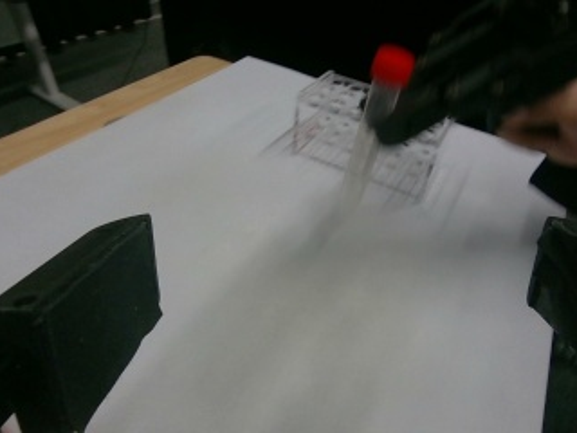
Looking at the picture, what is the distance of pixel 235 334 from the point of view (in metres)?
0.282

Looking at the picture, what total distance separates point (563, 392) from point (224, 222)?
11.61 inches

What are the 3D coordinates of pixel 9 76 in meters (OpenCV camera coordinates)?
(-1.274, -0.640, 1.841)

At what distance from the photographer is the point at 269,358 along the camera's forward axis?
10.62 inches

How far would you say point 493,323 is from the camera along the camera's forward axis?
0.978 feet

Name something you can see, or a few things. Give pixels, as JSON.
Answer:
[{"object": "clear plastic rack", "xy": [348, 136]}]

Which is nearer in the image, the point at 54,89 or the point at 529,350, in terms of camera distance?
the point at 529,350

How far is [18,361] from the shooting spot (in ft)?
0.192

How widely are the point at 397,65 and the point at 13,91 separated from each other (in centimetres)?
204.0

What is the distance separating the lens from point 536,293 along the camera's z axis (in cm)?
8.2

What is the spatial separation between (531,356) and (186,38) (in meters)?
1.520

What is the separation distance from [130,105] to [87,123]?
0.213 ft

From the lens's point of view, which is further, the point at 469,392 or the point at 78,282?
the point at 469,392

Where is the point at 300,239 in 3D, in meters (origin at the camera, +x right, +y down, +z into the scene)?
(0.011, 0.020, 0.355)

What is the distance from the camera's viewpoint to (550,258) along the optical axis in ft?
0.257

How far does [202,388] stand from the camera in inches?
9.93

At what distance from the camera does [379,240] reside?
357mm

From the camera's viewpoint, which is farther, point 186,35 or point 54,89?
point 54,89
